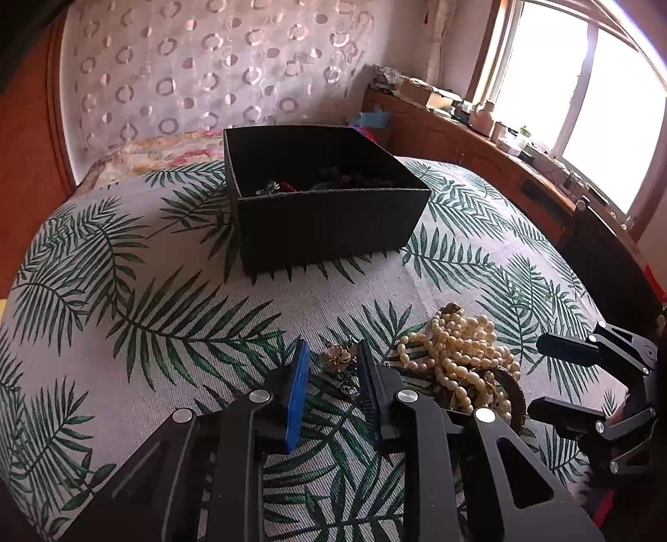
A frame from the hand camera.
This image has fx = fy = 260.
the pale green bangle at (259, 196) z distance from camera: not in view
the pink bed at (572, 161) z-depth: can't see any pink bed
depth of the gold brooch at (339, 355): 13 centimetres
